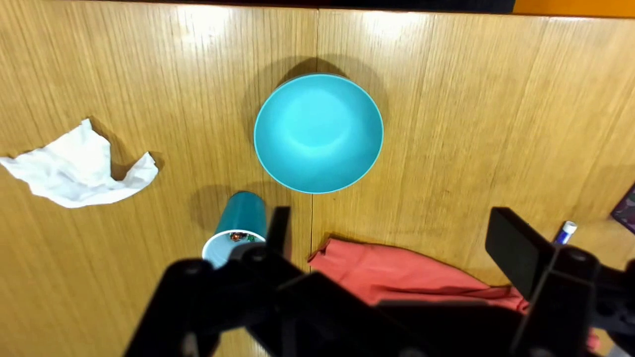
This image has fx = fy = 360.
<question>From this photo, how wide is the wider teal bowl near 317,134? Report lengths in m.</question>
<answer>0.181</answer>
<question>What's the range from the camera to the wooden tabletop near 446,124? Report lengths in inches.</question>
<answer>22.8</answer>
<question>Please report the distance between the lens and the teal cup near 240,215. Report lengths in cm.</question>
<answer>54.9</answer>
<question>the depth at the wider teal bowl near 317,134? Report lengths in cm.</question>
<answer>55.7</answer>
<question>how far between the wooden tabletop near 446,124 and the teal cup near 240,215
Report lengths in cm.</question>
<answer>35.3</answer>
